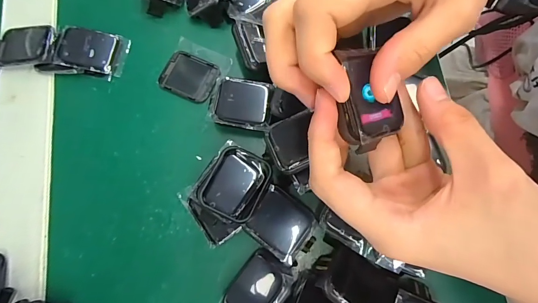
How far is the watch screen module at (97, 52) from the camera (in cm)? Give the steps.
Endpoints: (57, 45), (125, 59)
Actual size ≈ 5.2 cm
Size in pixels = √((125 − 57)² + (59 − 45)²) = 69 px
Focal length ≈ 330 px
Distance from the camera = focal length × actual size ÷ size in pixels = 330 × 5.2 ÷ 69 = 24.9 cm
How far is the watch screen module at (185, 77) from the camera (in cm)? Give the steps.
Endpoints: (165, 65), (213, 88)
Actual size ≈ 4.1 cm
Size in pixels = √((213 − 165)² + (88 − 65)²) = 53 px
Distance from the camera = focal length × actual size ÷ size in pixels = 330 × 4.1 ÷ 53 = 25.5 cm
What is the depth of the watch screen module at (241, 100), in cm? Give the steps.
Endpoints: (213, 99), (269, 108)
Actual size ≈ 4.0 cm
Size in pixels = √((269 − 213)² + (108 − 99)²) = 57 px
Distance from the camera = focal length × actual size ÷ size in pixels = 330 × 4.0 ÷ 57 = 23.2 cm
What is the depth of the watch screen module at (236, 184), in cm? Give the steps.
Endpoints: (251, 152), (216, 214)
Actual size ≈ 4.6 cm
Size in pixels = √((251 − 216)² + (214 − 152)²) = 71 px
Distance from the camera = focal length × actual size ÷ size in pixels = 330 × 4.6 ÷ 71 = 21.4 cm
